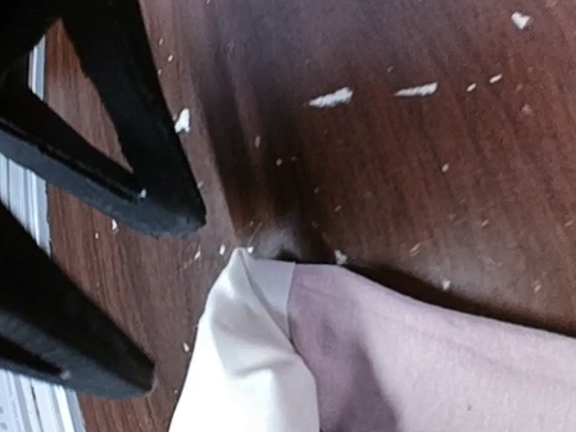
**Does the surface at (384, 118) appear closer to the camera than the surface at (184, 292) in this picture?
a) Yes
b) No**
a)

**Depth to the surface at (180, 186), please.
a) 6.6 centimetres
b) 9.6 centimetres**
b)

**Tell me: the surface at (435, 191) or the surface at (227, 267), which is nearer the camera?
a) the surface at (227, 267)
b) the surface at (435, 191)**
b)

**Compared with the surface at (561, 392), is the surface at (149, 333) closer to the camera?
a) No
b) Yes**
a)

